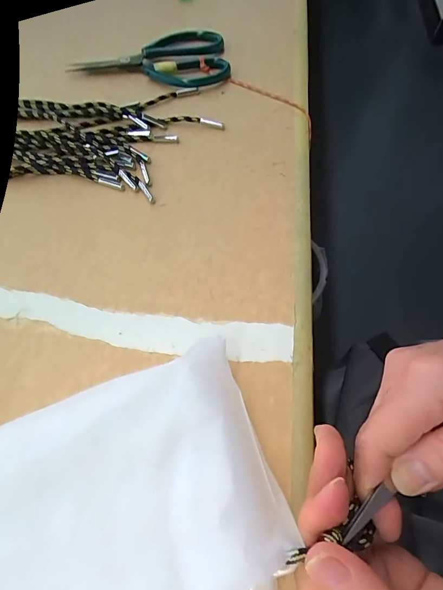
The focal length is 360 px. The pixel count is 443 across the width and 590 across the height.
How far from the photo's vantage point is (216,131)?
0.356m

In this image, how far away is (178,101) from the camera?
1.250 ft

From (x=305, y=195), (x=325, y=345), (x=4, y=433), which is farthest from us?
(x=325, y=345)

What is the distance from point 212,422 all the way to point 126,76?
406 mm

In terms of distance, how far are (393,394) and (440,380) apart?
0.023 meters

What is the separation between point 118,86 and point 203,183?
0.649ft

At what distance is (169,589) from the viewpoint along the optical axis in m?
0.147

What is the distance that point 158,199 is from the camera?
0.312 metres

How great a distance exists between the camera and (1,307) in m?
0.262

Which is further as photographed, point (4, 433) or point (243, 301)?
point (243, 301)

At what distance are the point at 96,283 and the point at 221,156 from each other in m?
0.170

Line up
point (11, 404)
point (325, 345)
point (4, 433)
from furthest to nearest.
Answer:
1. point (325, 345)
2. point (11, 404)
3. point (4, 433)

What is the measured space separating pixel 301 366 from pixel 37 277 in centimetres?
21.0

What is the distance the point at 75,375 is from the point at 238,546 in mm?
145

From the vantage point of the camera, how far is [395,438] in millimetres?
176

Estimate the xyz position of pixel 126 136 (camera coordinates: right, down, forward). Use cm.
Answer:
(-9.4, -15.7, 35.1)

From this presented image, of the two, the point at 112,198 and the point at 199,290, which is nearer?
the point at 199,290

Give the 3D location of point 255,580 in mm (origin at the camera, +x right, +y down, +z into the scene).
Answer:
(14, 117, 146)

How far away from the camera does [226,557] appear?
0.149 m

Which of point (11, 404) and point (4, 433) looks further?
point (11, 404)

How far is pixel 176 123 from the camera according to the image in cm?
36.0

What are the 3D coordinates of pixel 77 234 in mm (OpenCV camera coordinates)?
(-120, -50, 297)

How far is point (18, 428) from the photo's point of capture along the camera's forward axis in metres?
0.191
